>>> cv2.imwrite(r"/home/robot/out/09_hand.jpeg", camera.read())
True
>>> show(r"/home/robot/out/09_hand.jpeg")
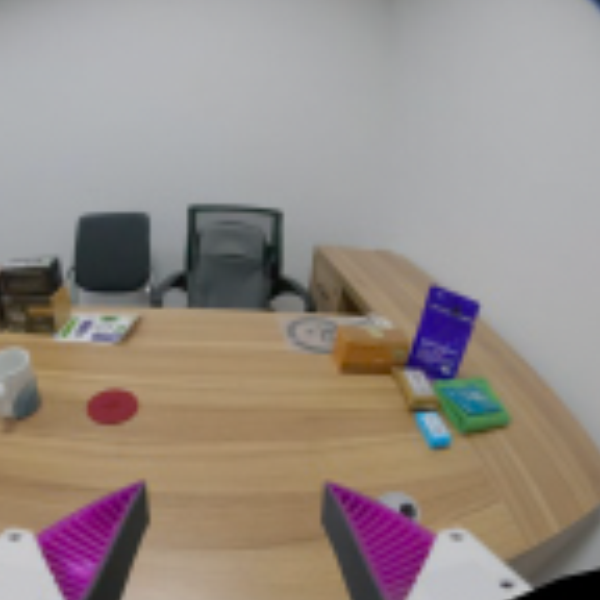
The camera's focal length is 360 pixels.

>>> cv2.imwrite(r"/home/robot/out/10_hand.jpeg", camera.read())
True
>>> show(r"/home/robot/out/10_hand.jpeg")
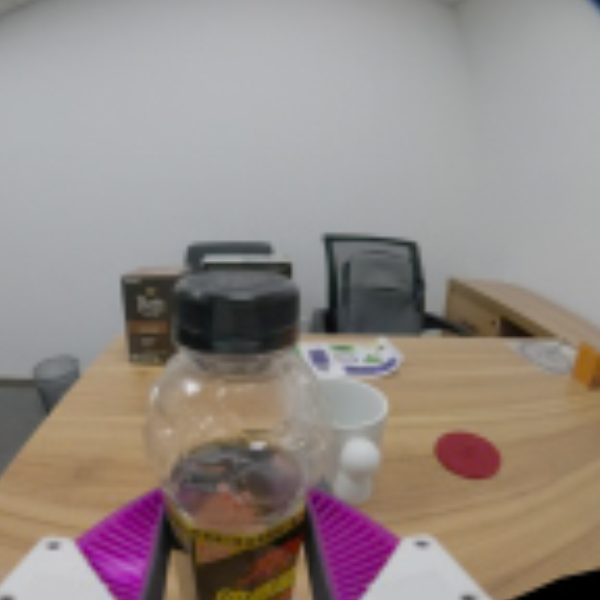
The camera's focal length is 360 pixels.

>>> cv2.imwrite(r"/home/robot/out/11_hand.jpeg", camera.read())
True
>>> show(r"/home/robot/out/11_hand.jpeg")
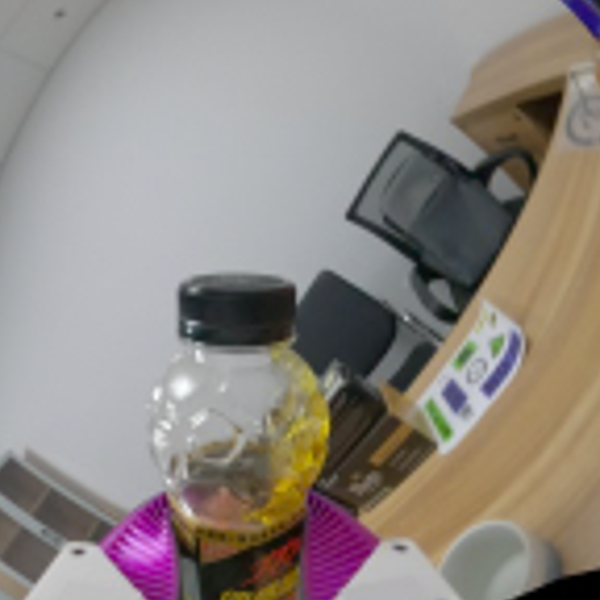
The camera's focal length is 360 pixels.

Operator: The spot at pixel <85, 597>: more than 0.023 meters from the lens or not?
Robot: Yep.
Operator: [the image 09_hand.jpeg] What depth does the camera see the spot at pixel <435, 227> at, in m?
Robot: 1.54
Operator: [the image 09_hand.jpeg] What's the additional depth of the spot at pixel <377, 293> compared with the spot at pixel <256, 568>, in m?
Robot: 0.89
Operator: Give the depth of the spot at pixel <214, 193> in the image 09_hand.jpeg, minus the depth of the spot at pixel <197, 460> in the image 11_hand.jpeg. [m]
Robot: 1.73
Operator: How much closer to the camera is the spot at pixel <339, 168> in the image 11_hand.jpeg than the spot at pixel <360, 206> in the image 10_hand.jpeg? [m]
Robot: 0.23
